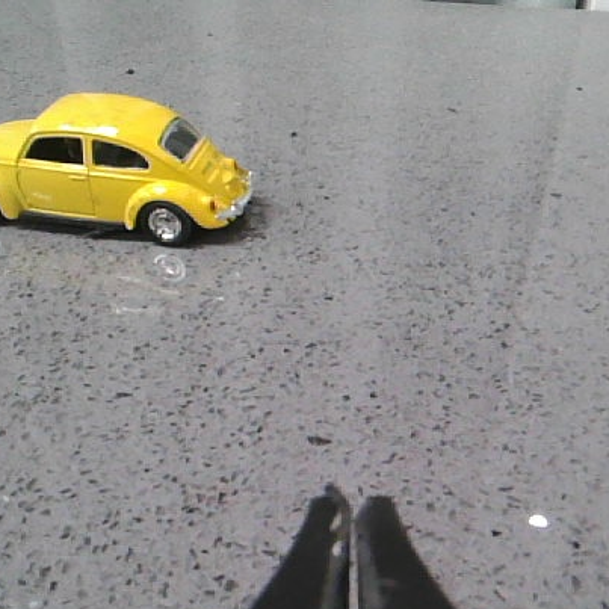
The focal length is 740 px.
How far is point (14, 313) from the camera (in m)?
0.228
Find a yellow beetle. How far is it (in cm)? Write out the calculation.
Position in the image: (106, 157)
Edge pixels: (91, 219), (105, 94)
Size in pixels = √((105 − 91)² + (219 − 94)²) = 126 px
Real size ≈ 4.6 cm
Depth = focal length × real size ÷ size in pixels = 740 × 4.6 ÷ 126 = 27.0 cm
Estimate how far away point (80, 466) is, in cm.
17.9
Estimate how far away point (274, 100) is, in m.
0.390
